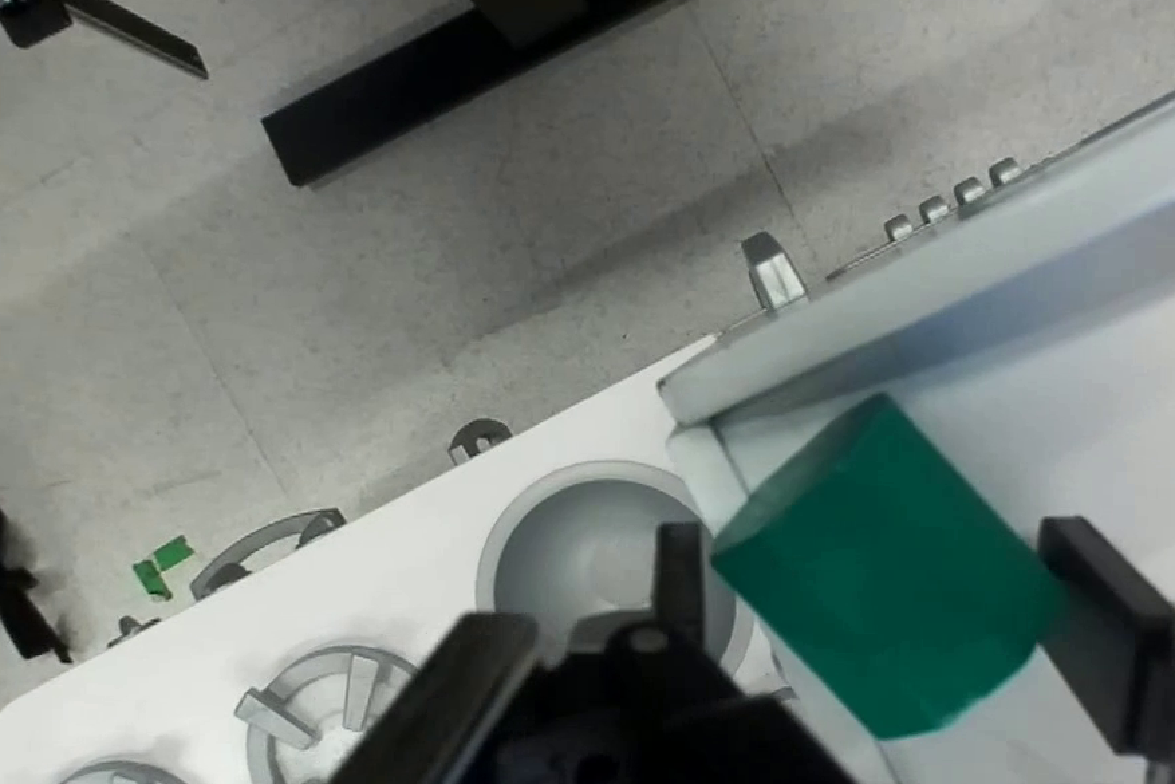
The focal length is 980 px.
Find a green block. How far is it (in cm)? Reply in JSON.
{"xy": [870, 555], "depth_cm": 14.2}
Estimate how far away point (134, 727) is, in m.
0.610
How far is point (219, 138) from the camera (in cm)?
99.8
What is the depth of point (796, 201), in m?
0.963
